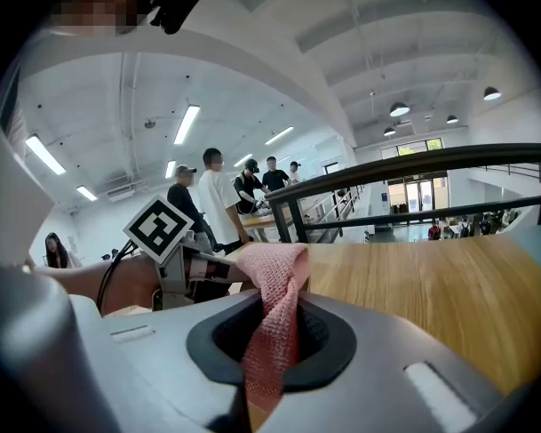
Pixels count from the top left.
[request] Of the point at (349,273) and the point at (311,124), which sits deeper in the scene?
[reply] the point at (311,124)
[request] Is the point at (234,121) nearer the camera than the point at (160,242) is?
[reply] no
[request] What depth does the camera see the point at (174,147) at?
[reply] 3.96 meters
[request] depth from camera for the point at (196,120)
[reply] 3.23 meters
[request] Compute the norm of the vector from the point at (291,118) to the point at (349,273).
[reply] 6.13 meters
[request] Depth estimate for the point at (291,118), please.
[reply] 4.79 meters
